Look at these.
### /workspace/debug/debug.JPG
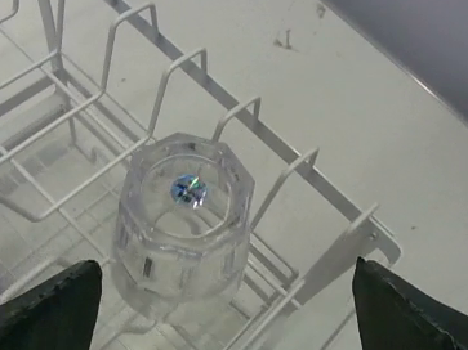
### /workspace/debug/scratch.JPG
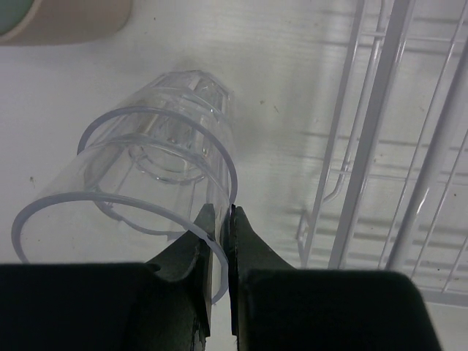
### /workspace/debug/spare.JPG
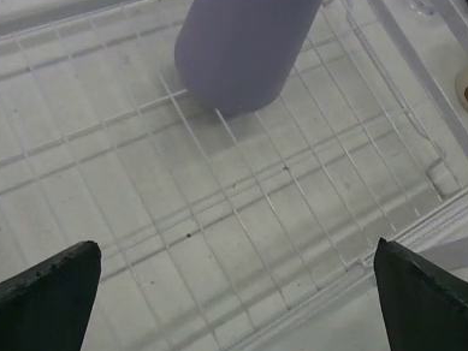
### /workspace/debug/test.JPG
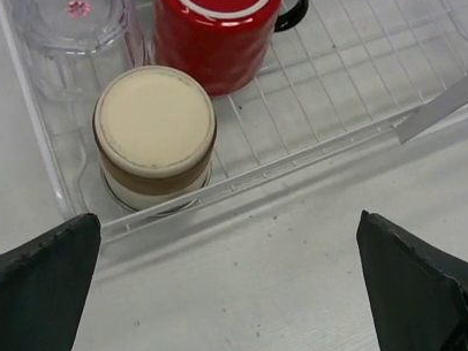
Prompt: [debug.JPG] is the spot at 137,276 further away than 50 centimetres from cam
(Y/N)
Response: N.

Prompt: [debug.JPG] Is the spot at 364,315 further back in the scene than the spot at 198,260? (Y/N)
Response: N.

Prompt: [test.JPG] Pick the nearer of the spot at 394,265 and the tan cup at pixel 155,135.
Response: The spot at 394,265.

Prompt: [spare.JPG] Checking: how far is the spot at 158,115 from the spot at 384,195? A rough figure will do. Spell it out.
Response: Twenty centimetres.

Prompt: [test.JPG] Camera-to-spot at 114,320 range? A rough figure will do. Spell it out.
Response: Thirty-three centimetres.

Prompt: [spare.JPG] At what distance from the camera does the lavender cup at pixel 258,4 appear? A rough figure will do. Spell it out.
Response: Twenty-six centimetres.

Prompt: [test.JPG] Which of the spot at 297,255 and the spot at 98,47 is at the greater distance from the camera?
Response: The spot at 297,255.

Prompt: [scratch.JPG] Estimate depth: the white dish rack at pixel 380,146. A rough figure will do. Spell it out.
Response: Twenty-two centimetres.

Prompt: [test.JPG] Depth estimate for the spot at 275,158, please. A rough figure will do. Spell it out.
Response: Thirty-nine centimetres.

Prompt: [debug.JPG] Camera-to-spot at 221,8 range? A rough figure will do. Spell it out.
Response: Sixty-four centimetres.

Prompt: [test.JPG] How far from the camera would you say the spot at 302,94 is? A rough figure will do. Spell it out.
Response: Forty-one centimetres.

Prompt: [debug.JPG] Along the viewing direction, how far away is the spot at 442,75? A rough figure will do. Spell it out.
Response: Sixty-six centimetres.

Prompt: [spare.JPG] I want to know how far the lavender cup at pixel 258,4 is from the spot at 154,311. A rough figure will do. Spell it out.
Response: Twenty-one centimetres.

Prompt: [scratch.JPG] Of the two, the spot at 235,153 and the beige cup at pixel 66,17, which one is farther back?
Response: The spot at 235,153.

